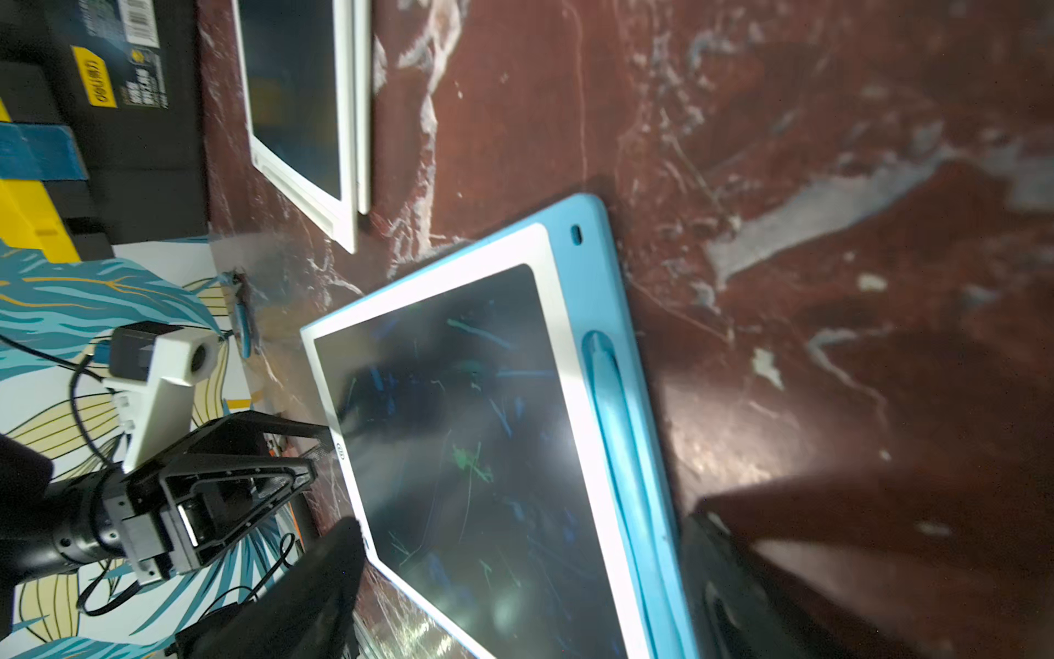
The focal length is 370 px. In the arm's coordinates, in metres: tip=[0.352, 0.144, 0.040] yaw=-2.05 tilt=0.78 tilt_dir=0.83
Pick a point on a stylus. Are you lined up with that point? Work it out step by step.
Stylus: at (616, 427)
Where the gripper would land, going straight down: (583, 481)
Error right in the picture ~ 0.011 m
Error up in the picture ~ 0.023 m
Picture right, in the arm's axes = (cos(yaw), sin(yaw)) = (cos(-2.05), sin(-2.05)) = (-0.461, -0.887)
Picture up, in the arm's axes = (-sin(yaw), cos(yaw)) = (0.887, -0.461)
Move = error right * picture right + error up * picture up = 0.011 * (-0.461, -0.887) + 0.023 * (0.887, -0.461) = (0.015, -0.020) m
New position = tip + move = (0.352, 0.144) + (0.015, -0.020) = (0.367, 0.124) m
Length of the move = sqrt(0.015**2 + (-0.020)**2) = 0.025 m
Lined up (within 0.02 m)? 0.025 >= 0.02, so no
